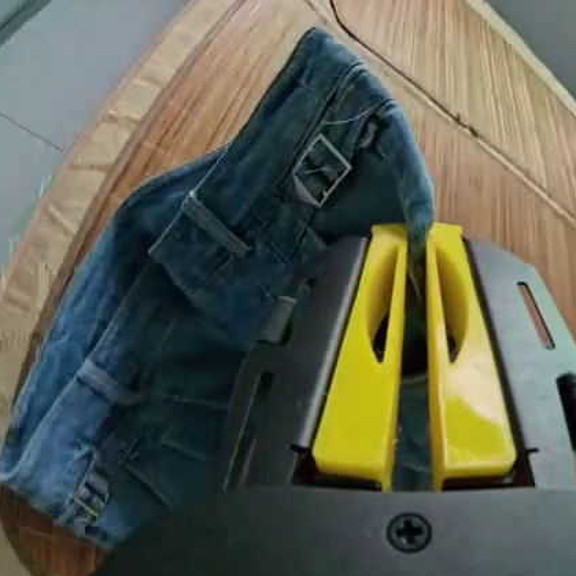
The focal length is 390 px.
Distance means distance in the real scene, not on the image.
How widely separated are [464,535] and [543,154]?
1096mm

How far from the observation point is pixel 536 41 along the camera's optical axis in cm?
135.3

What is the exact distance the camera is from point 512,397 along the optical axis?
6.5 centimetres

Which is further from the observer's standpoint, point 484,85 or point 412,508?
point 484,85

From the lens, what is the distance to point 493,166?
0.683m

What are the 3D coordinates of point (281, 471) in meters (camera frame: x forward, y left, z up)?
(0.067, 0.003, -0.032)

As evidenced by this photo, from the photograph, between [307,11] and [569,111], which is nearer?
[307,11]

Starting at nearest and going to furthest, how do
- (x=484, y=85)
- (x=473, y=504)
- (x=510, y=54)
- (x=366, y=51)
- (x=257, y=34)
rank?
(x=473, y=504) → (x=257, y=34) → (x=366, y=51) → (x=484, y=85) → (x=510, y=54)

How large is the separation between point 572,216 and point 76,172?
1072 mm

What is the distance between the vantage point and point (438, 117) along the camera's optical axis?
636 millimetres

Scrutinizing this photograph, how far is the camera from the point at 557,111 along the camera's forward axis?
0.998m

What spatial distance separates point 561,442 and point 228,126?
0.421 m

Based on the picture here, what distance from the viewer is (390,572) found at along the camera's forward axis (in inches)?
1.79

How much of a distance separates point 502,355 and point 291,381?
4.4 centimetres

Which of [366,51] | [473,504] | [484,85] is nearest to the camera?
[473,504]

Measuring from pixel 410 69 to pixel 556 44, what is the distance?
58.61 inches

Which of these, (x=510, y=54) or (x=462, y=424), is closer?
(x=462, y=424)

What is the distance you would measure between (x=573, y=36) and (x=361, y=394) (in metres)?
2.188

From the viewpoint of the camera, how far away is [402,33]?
0.656m

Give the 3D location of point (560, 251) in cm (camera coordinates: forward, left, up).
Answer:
(73.6, -62.0, 7.1)

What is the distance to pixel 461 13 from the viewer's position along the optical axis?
84.3 cm

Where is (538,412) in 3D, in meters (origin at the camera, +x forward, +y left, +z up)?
(0.061, -0.045, -0.025)

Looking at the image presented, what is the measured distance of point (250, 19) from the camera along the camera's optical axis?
0.456m
